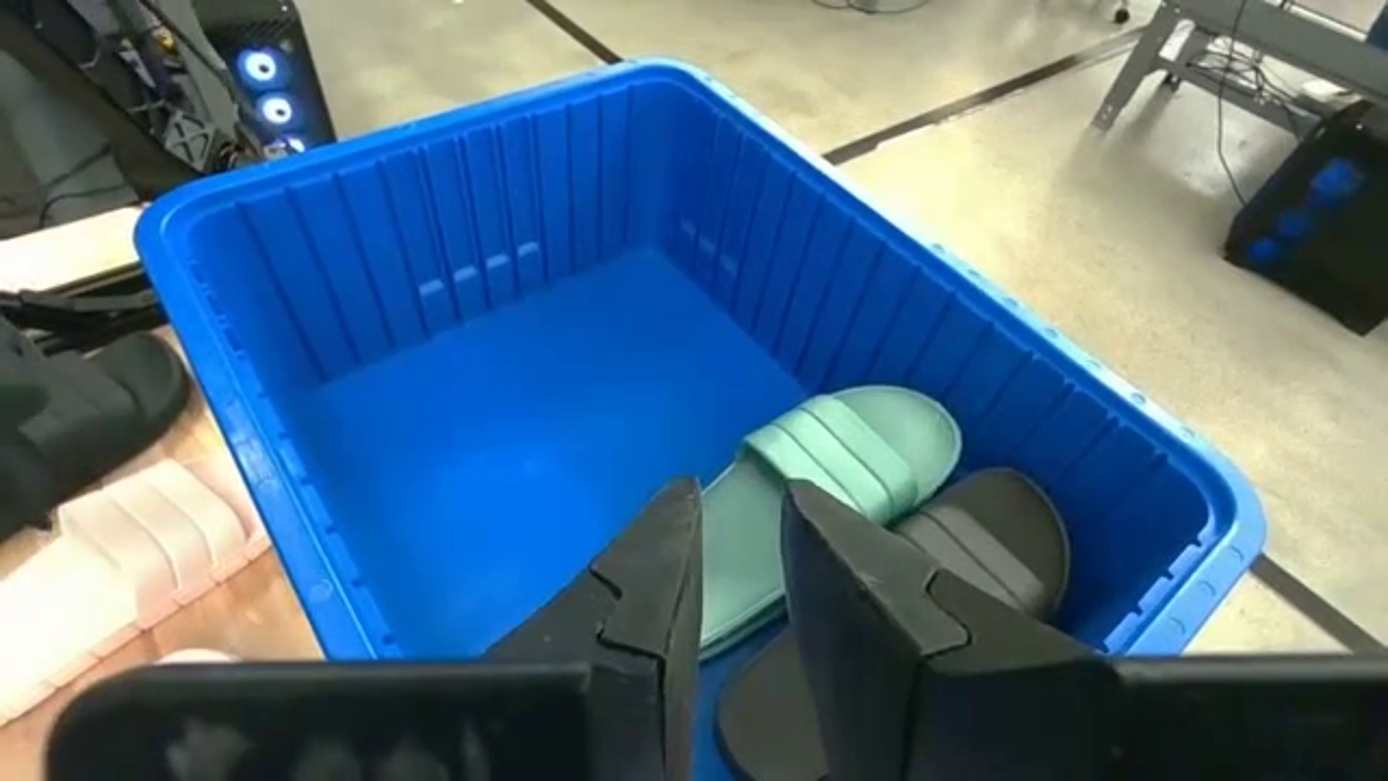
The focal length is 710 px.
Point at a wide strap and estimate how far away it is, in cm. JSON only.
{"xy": [816, 443], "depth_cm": 46.1}
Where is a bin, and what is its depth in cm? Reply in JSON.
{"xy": [512, 296], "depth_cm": 67.8}
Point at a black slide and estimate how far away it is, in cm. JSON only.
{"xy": [990, 528], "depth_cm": 44.2}
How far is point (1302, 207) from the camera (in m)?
2.047
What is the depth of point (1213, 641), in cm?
146.5
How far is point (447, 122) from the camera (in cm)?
53.3
